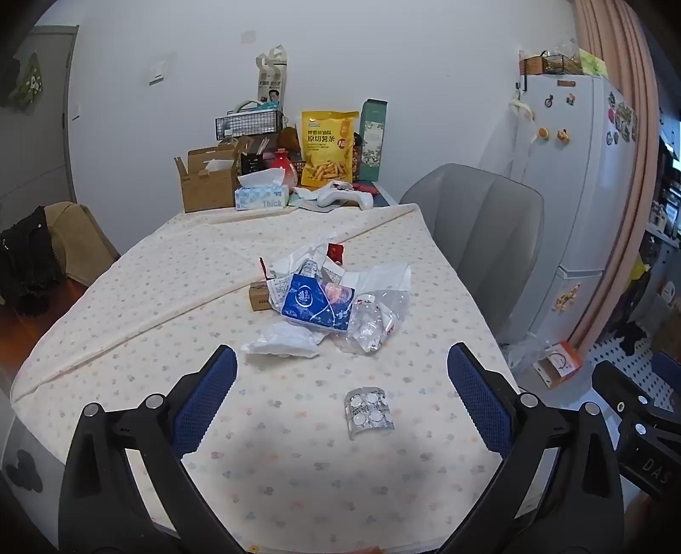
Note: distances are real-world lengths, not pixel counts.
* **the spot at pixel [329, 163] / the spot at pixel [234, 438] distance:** 885 millimeters
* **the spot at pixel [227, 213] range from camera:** 599 millimeters
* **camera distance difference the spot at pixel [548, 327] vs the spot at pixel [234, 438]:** 779 millimeters
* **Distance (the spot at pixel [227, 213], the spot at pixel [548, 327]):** 1412 millimeters
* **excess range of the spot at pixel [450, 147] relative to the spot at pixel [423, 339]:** 762 millimeters
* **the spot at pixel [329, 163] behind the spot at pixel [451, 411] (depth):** 668 millimeters
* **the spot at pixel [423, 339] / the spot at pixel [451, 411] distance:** 104 millimeters
